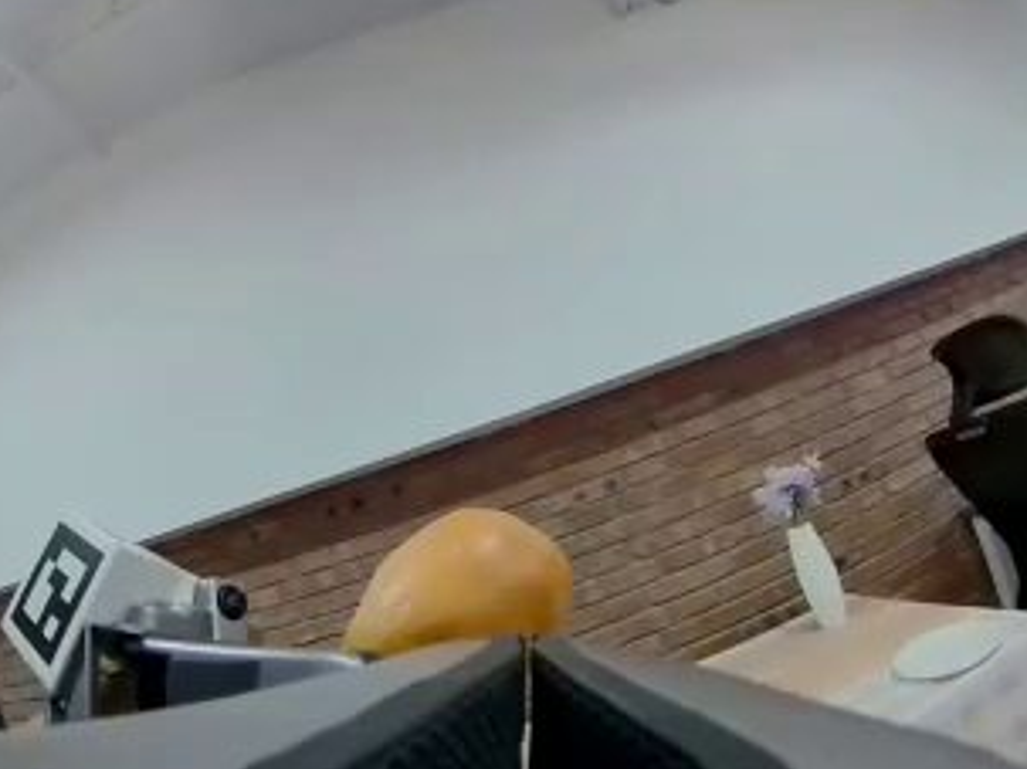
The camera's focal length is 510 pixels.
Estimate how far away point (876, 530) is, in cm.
121.8
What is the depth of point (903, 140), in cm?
146.0
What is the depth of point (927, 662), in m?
0.55
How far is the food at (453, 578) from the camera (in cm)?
18.0
